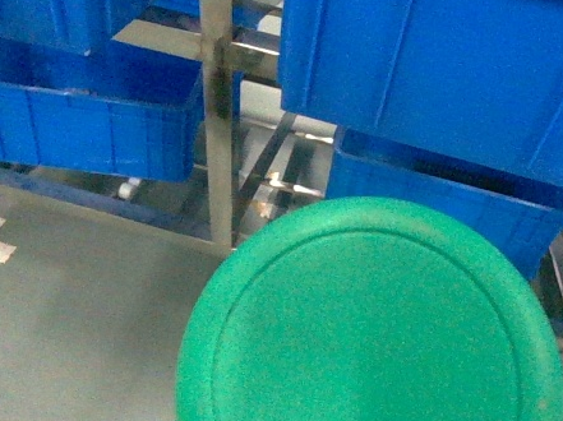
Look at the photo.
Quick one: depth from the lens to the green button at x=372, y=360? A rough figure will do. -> The depth is 66 millimetres.
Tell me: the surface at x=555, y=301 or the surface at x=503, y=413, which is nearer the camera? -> The nearer one is the surface at x=503, y=413.
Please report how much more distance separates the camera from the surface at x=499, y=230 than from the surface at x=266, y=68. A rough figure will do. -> That's about 268 millimetres.
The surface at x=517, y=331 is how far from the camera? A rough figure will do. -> 63 millimetres.
